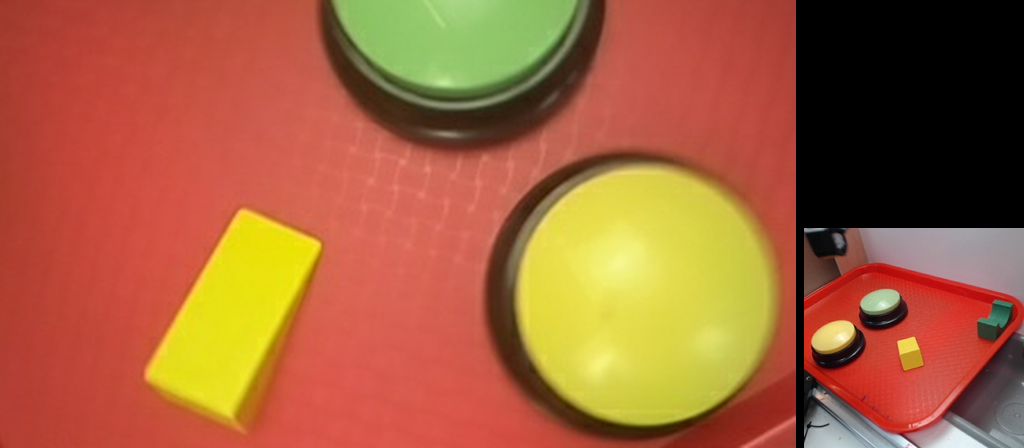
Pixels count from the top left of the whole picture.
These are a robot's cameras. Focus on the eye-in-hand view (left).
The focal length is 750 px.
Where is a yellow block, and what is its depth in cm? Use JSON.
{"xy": [238, 320], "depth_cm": 21.9}
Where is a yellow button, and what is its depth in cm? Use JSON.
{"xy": [645, 291], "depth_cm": 19.4}
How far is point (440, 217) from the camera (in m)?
0.236
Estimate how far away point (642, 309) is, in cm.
19.4
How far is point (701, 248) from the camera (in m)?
0.194
